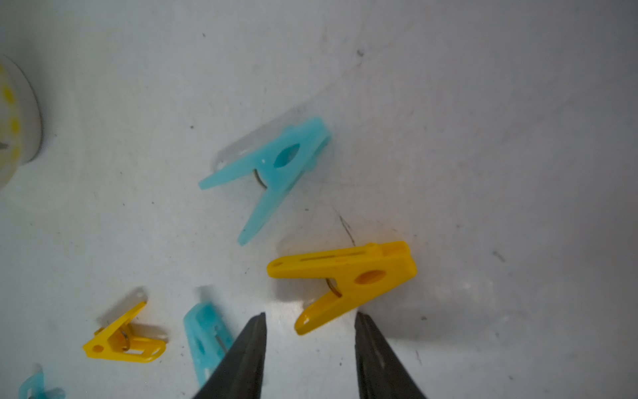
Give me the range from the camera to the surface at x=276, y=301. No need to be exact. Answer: 11 centimetres
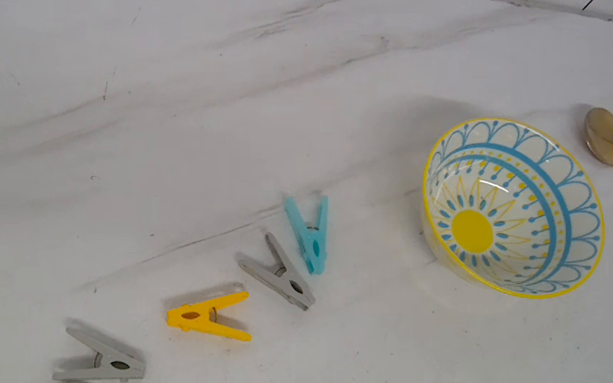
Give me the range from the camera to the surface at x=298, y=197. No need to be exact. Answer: 37 centimetres
